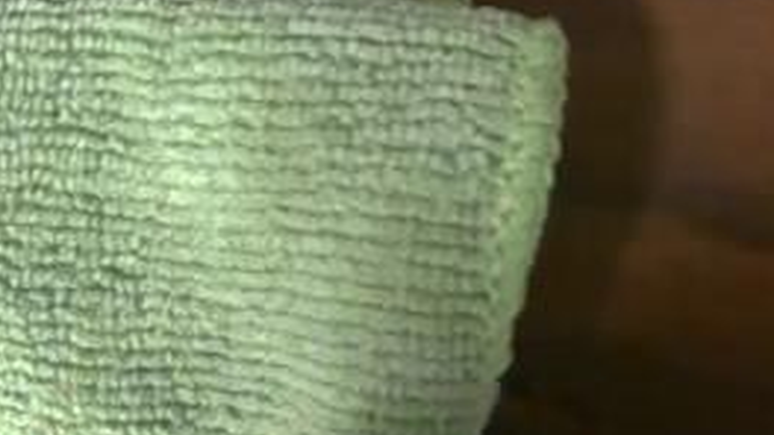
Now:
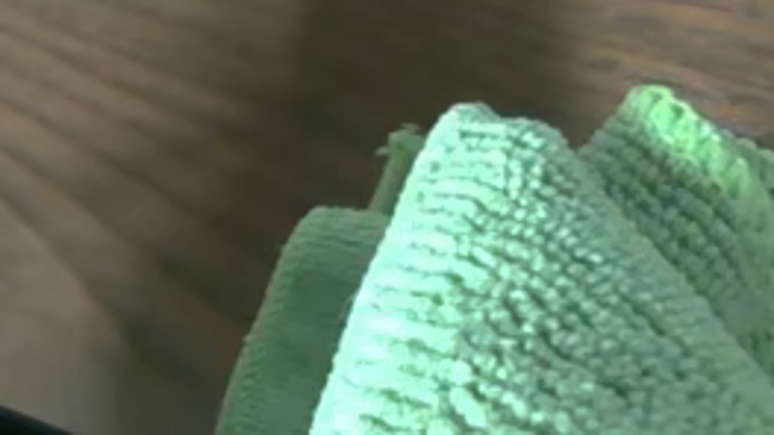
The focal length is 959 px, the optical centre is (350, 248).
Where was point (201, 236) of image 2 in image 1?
out of view
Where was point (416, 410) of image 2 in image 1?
out of view
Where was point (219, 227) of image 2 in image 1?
out of view
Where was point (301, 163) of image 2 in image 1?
out of view
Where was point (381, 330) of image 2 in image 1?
out of view
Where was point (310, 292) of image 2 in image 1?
out of view
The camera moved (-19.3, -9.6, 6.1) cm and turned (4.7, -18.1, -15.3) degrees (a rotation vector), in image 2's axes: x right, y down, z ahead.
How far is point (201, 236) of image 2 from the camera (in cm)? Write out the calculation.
Match in image 1: out of view, so can't triangulate
Depth ≈ 23.7 cm
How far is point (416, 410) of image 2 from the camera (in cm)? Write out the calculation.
Match in image 1: out of view, so can't triangulate
Depth ≈ 8.6 cm
